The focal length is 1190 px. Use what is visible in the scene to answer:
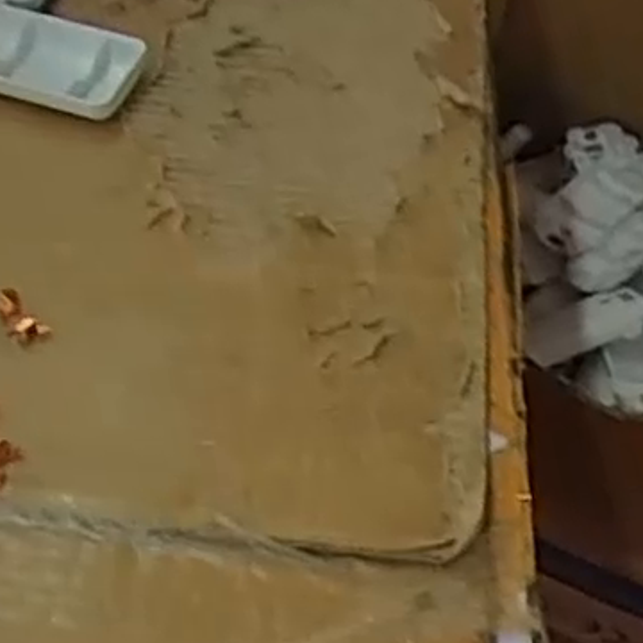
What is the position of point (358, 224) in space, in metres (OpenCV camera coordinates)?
(0.013, -0.036, 0.440)

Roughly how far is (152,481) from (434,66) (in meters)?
0.234

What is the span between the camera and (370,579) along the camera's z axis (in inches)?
13.70

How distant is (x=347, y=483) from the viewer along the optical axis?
1.196ft

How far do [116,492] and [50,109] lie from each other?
0.587 feet

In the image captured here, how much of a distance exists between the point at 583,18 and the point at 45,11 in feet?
1.431

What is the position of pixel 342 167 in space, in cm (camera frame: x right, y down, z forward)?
(0.8, -5.9, 45.4)

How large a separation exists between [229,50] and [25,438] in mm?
211

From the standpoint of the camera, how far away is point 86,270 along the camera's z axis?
16.52 inches

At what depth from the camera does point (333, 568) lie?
349 millimetres

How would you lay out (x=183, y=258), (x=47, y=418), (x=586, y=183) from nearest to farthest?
(x=47, y=418) → (x=183, y=258) → (x=586, y=183)

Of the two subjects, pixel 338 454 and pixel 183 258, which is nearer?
pixel 338 454

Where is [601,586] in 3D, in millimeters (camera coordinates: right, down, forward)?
(163, 155, 705)

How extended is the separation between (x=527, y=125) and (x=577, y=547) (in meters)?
0.333

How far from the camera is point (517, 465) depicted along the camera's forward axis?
1.250 ft

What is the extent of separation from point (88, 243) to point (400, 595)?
17.3 centimetres

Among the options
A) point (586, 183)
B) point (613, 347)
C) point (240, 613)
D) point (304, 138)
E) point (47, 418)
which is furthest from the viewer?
point (586, 183)

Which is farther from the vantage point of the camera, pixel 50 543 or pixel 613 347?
pixel 613 347

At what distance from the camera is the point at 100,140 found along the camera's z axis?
464 millimetres

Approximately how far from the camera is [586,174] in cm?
82.7

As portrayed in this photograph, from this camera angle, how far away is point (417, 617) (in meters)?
0.341

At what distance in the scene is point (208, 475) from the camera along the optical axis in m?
0.363

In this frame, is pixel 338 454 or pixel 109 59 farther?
pixel 109 59
